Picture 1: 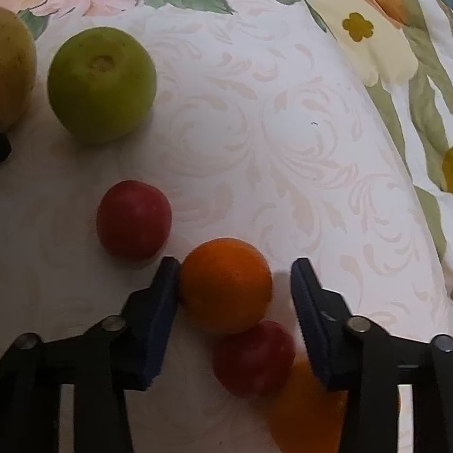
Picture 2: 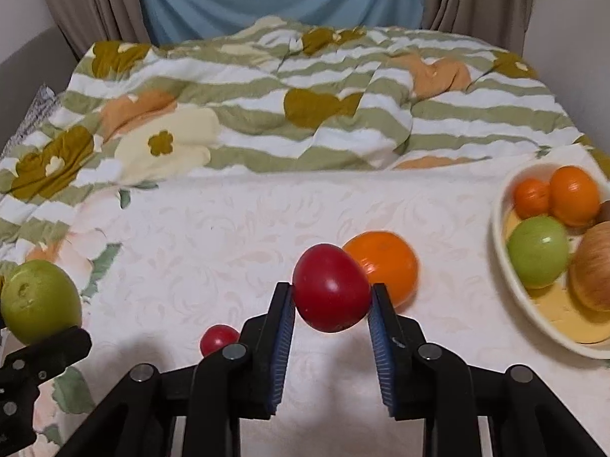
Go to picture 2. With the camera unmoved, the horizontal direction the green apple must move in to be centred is left.
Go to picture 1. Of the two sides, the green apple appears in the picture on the left.
